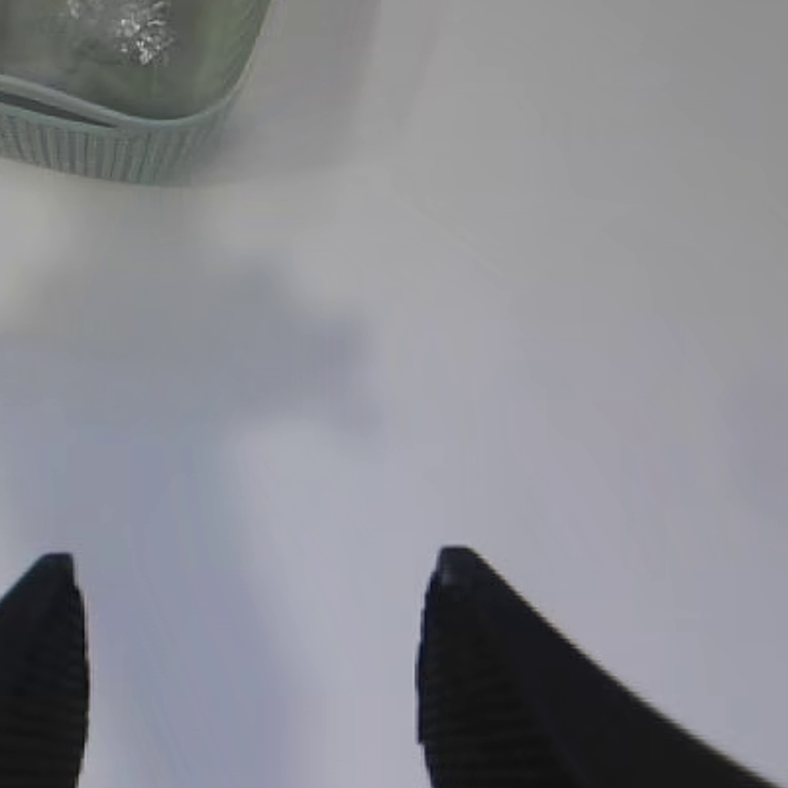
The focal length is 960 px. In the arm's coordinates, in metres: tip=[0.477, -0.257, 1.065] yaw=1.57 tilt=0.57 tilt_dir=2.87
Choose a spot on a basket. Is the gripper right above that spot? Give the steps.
Basket: pixel (22, 118)
Spot straight below the gripper: (124, 518)
Offset right in the image ≈ -0.040 m
Offset up in the image ≈ 0.143 m
Image right, in the arm's axes = (cos(yaw), sin(yaw)) = (cos(1.57), sin(1.57)) = (0.001, 1.000)
Image up, in the arm's axes = (-sin(yaw), cos(yaw)) = (-1.000, 0.001)
Move = offset right × image right + offset up × image up = -0.040 × (0.001, 1.000) + 0.143 × (-1.000, 0.001) = (-0.143, -0.040) m
New position = tip + move = (0.477, -0.257) + (-0.143, -0.040) = (0.334, -0.297) m
Distance to move = √((-0.143)² + (-0.040)²) = 0.148 m
Lined up (within 0.02 m)? 0.148 ≥ 0.02, so no
